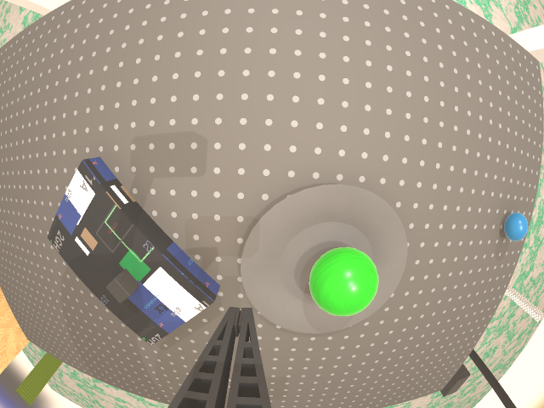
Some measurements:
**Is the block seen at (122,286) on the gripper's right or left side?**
left

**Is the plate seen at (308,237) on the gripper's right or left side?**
right

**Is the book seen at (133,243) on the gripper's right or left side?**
left

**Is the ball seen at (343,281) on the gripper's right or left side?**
right

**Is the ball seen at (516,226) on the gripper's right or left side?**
right

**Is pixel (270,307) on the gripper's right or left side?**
right

